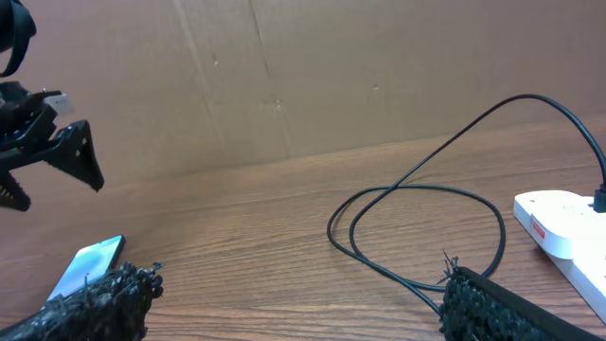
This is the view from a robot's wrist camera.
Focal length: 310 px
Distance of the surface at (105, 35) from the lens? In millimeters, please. The surface at (105, 35) sits about 592 mm away.
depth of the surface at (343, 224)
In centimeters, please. Its depth is about 41.4 cm.
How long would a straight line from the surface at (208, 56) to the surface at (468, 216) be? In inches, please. Close to 20.1 in.
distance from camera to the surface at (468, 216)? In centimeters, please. It's 37.0 cm away.
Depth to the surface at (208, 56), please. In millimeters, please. 580 mm from the camera.
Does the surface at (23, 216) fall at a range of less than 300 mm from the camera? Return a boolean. False
